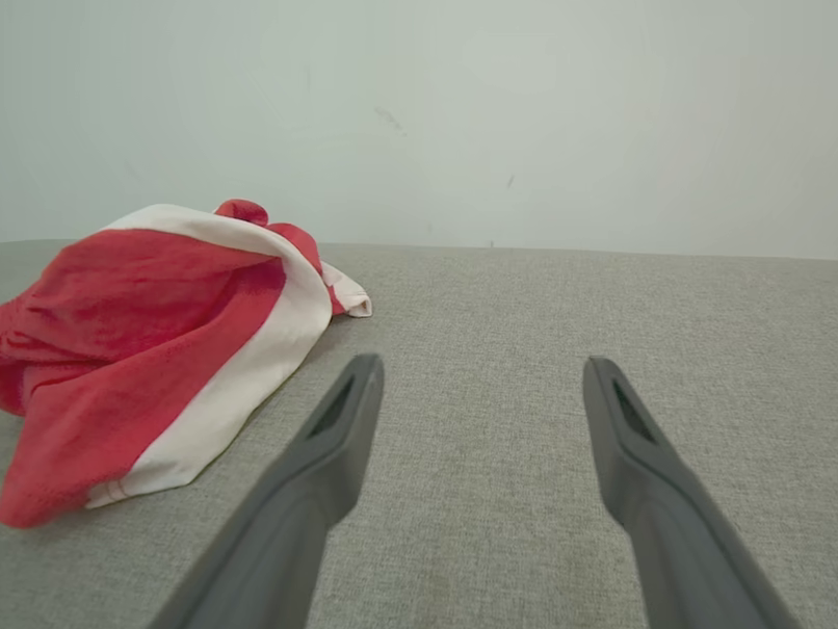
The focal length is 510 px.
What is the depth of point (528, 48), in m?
0.602
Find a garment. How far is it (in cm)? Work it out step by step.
Pixel: (137, 349)
Edge pixels: (64, 248), (219, 455)
Apparent span = sqrt((219 - 64)^2 + (455 - 248)^2) = 259 px
True span: about 10.5 cm
Distance from the camera = focal length * true span / apparent span = 510 * 10.5 / 259 = 20.7 cm
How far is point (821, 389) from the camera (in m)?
0.266
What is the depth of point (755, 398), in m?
0.258
